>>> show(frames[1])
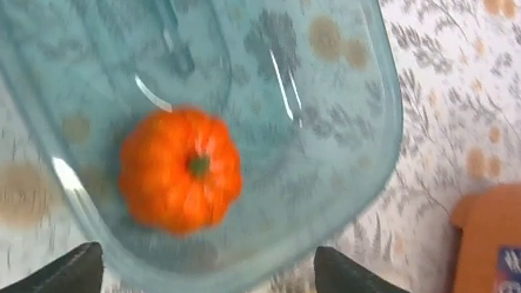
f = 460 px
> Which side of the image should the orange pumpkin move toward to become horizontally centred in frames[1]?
right
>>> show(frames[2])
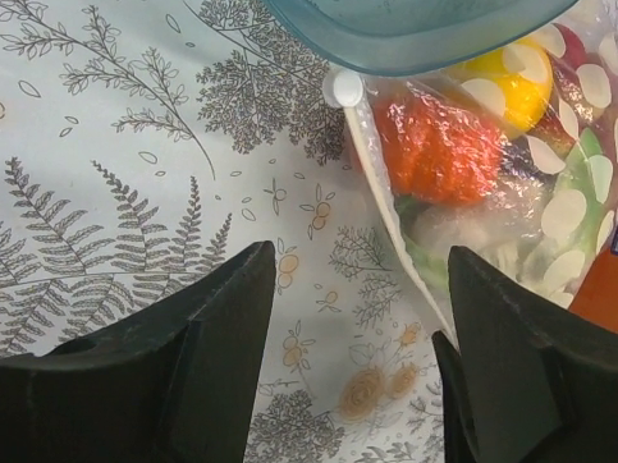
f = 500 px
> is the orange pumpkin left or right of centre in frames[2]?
right
